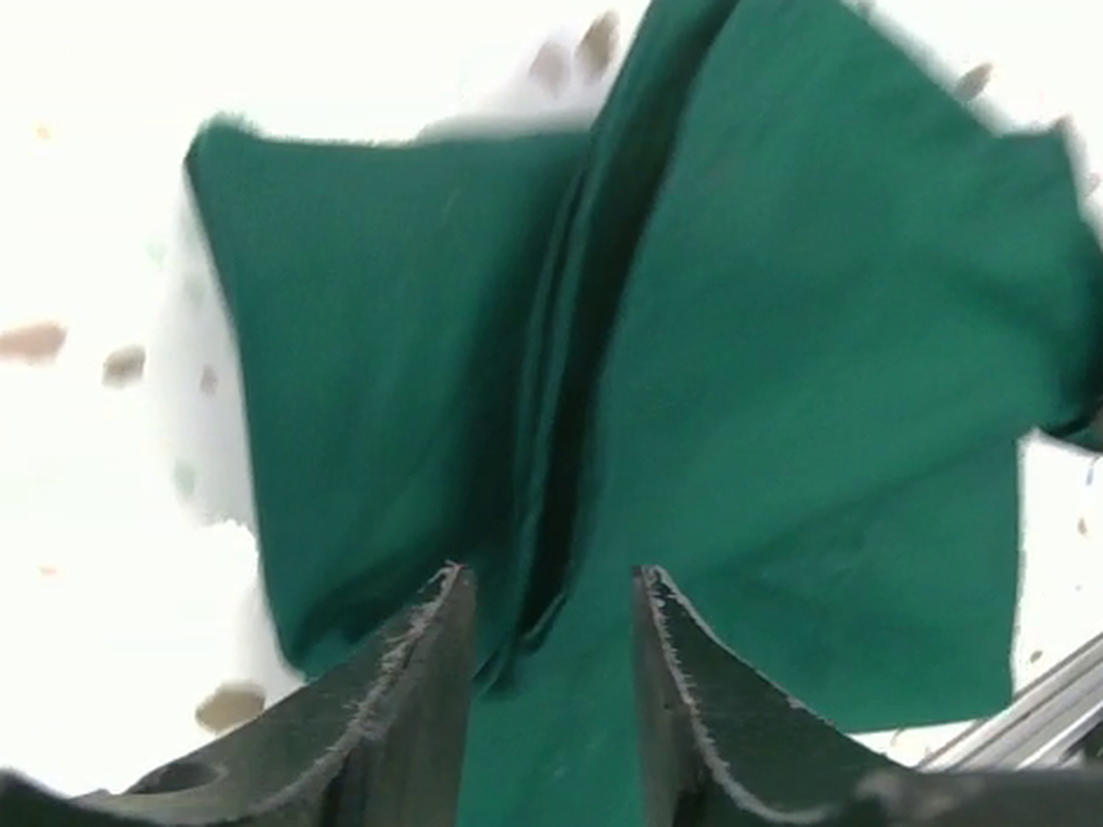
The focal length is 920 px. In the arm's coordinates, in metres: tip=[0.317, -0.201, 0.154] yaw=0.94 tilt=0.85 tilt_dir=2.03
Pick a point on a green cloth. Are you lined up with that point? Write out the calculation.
Green cloth: at (743, 336)
Going straight down, the gripper lands at: (365, 469)
Gap right in the image ≈ 0.107 m
Gap up in the image ≈ 0.037 m
Image right, in the arm's axes = (cos(yaw), sin(yaw)) = (cos(0.94), sin(0.94)) = (0.590, 0.808)
Image up, in the arm's axes = (-sin(yaw), cos(yaw)) = (-0.808, 0.590)
Move = gap right * image right + gap up * image up = 0.107 * (0.590, 0.808) + 0.037 * (-0.808, 0.590) = (0.033, 0.108) m
Goal = tip + move = (0.317, -0.201) + (0.033, 0.108) = (0.350, -0.093) m
Length of the move = sqrt(0.033^2 + 0.108^2) = 0.113 m
Lined up (within 0.02 m)? 0.113 >= 0.02, so no
